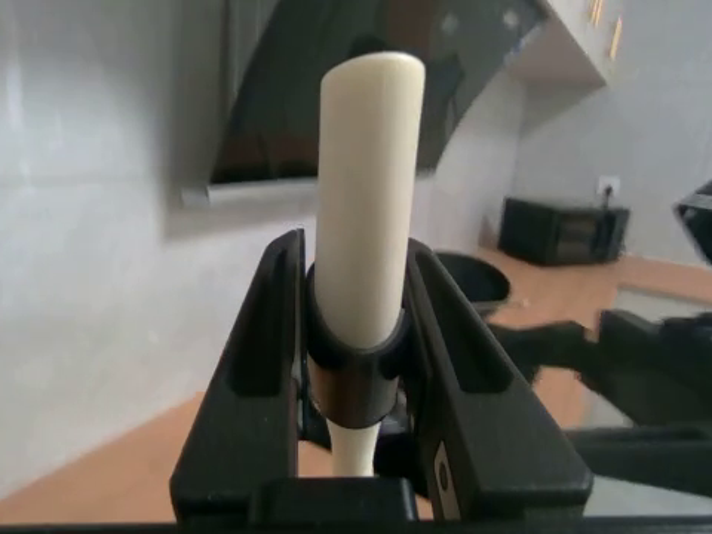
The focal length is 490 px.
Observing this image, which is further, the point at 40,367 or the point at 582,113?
the point at 582,113

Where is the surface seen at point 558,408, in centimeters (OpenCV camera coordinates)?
(36.4, 25.6, 89.4)

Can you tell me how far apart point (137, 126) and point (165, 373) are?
0.396 meters

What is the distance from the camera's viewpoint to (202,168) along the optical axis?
73.1 cm

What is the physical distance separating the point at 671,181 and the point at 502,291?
1.054 metres

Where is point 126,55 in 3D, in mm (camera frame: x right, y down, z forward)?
(-291, -269, 586)

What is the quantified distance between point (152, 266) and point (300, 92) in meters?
0.333

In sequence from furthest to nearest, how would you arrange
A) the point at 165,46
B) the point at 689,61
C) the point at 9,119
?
the point at 689,61 → the point at 165,46 → the point at 9,119

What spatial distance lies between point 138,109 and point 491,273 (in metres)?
0.835

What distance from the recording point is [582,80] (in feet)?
5.746

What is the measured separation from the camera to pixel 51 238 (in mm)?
553

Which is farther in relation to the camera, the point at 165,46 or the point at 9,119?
the point at 165,46

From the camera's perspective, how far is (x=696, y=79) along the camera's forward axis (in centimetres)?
166.5

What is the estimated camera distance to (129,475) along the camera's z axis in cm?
61.9

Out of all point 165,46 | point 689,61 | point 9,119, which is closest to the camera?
point 9,119

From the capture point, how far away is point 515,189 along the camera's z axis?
2039 mm

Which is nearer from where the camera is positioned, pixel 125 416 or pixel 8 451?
pixel 8 451

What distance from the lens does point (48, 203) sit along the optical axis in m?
0.540

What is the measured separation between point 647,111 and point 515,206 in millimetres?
540

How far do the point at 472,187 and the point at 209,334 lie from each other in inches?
44.80

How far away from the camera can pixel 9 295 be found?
0.525m

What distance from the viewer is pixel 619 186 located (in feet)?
6.058

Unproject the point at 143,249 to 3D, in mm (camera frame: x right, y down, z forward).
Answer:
(-309, -25, 674)
